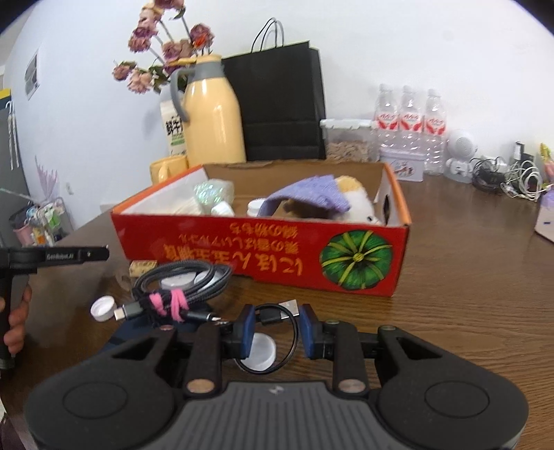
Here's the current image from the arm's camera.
Along the camera's viewing axis, the spot at pixel <287, 116> is 0.561 m out.
Of the spot at pixel <265, 137> and the spot at pixel <109, 158>, the camera is farther from the spot at pixel <109, 158>.
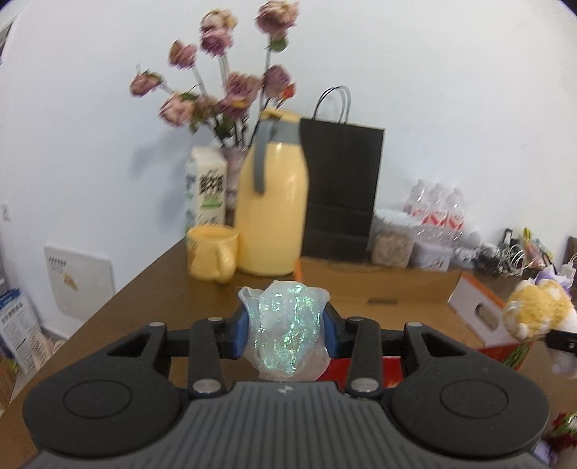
Along the camera's viewing axis, the spot at pixel <264, 284> is 0.484 m out.
Of the spot at pixel <360, 300> and the spot at pixel <416, 189>, the camera is farther from the spot at pixel <416, 189>.
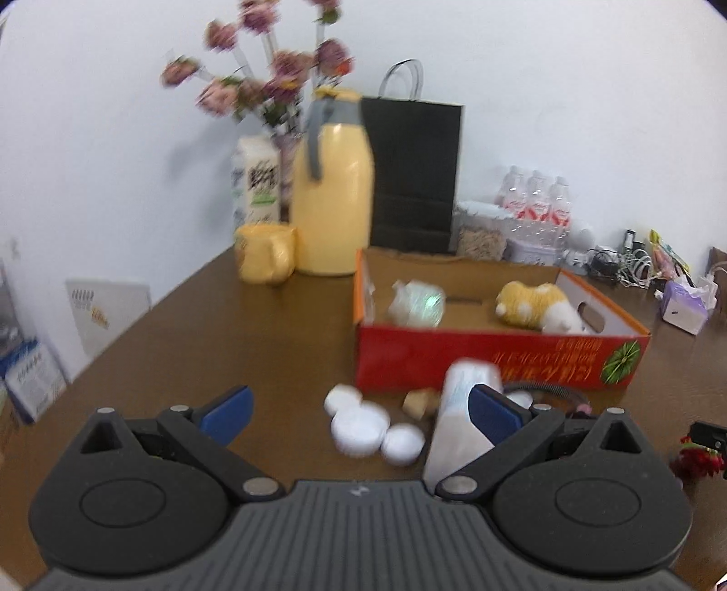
Along the camera's viewing axis, the spot at pixel <160, 428> is 0.079 m out.
Of the spot at pixel <535, 200> and the spot at pixel <264, 375>, the camera is farther from the spot at pixel <535, 200>.
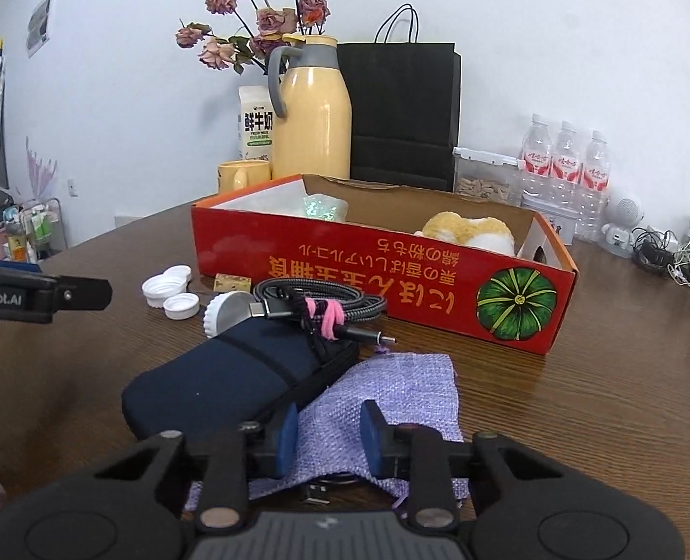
Along the camera's viewing axis, the spot at pixel <312, 472> is 0.127 m out.
Of the spot at pixel <333, 116> and the spot at pixel <283, 319>, the camera is farther from the spot at pixel <333, 116>.
